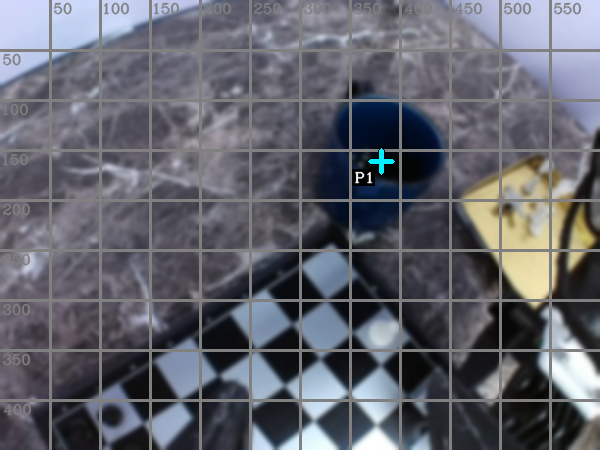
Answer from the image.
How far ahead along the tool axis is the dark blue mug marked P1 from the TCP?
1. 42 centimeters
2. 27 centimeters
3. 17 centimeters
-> 2. 27 centimeters
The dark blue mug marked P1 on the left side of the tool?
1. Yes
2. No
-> 2. No
